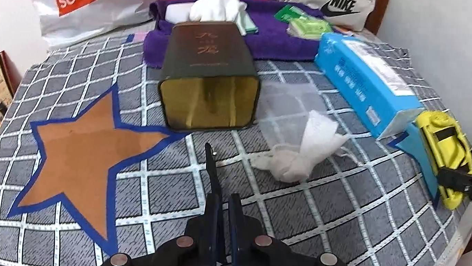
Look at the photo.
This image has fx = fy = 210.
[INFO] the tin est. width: 7.4 cm
